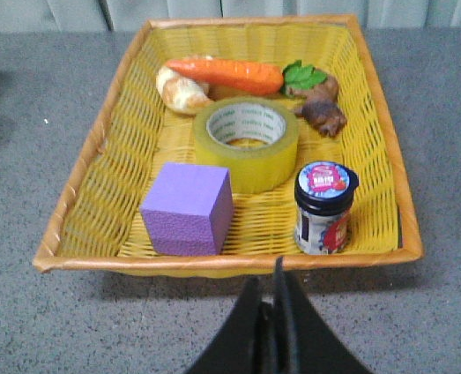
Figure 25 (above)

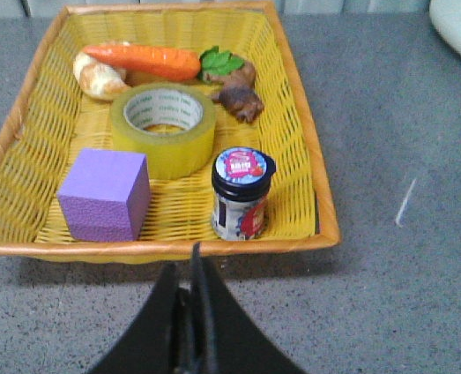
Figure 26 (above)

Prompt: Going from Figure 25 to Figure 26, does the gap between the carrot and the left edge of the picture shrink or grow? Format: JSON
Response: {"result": "shrink"}

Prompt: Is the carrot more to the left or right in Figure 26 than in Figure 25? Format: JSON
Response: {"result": "left"}

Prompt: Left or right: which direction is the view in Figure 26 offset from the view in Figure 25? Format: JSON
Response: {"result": "right"}

